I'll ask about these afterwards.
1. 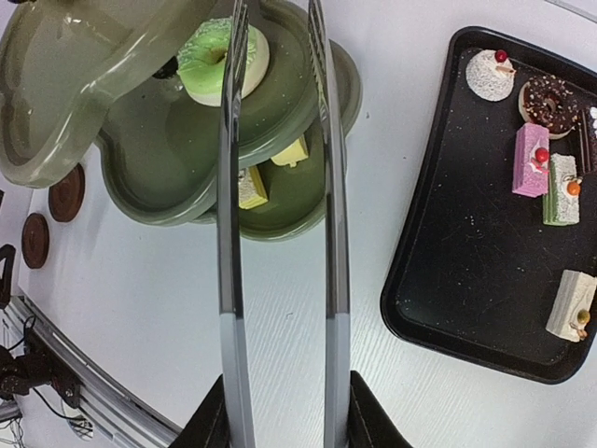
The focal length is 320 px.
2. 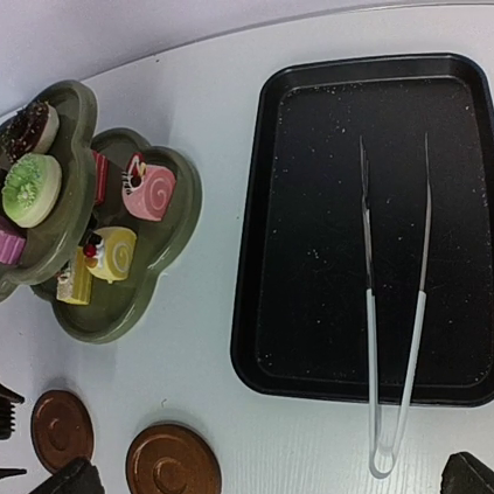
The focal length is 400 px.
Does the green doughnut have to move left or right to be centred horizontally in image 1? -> right
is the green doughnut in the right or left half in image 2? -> left
